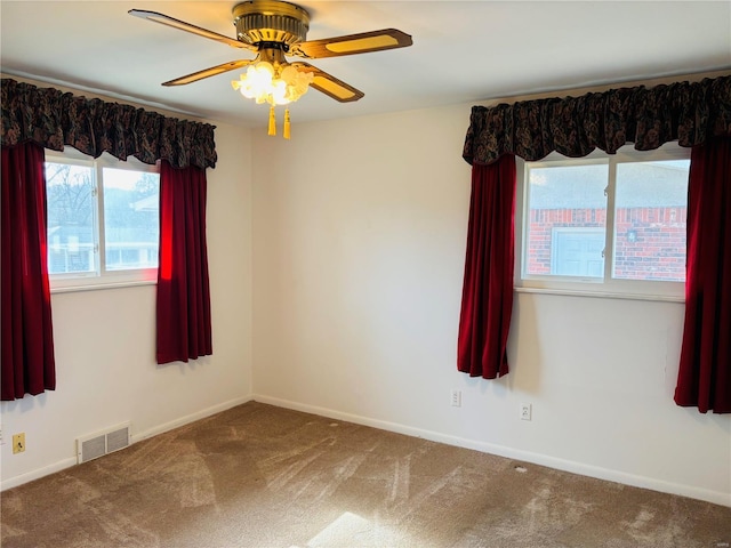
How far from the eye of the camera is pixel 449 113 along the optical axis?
11.7ft

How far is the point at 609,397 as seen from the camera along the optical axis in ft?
10.5

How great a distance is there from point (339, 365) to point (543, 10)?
289 centimetres

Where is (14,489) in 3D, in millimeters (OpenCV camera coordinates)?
(-1968, 1207, 2998)

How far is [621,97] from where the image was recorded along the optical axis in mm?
2916

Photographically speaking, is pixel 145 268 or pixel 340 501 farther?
pixel 145 268

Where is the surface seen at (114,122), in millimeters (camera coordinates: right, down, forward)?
(-1556, -939, 3320)

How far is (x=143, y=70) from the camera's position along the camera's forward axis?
2.85 m

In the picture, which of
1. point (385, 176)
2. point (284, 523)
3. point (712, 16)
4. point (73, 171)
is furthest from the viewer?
point (385, 176)

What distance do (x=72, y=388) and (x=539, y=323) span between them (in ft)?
9.63

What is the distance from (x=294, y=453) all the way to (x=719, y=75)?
10.8 feet

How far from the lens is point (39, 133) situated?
294 centimetres

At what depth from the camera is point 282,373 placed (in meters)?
4.48

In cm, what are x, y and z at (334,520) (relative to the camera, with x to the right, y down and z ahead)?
(-16, 127, 275)

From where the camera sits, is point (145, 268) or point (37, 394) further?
point (145, 268)

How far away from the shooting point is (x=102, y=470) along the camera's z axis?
10.6 ft

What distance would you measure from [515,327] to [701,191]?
50.4 inches

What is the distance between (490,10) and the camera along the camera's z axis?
2.04 meters

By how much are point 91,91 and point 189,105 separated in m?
0.60

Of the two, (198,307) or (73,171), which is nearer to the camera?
(73,171)

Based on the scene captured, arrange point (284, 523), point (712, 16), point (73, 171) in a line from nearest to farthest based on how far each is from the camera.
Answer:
point (712, 16) < point (284, 523) < point (73, 171)

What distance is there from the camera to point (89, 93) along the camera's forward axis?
330 centimetres

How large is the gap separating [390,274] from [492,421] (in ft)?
4.05
